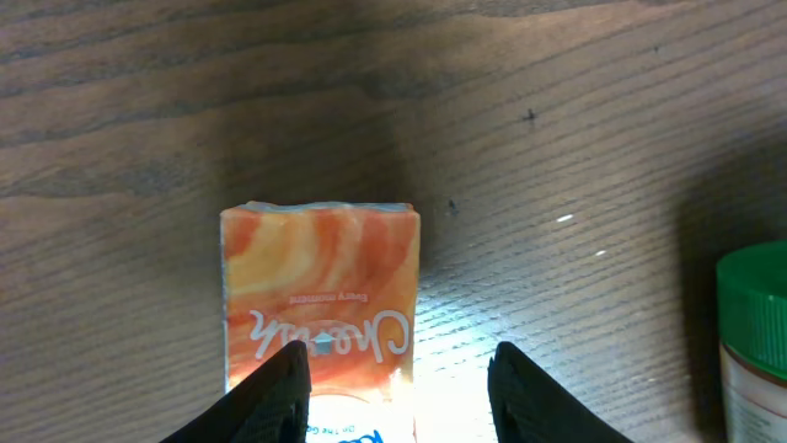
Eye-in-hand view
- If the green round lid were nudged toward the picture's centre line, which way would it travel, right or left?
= left
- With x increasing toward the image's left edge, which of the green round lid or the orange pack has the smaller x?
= the green round lid
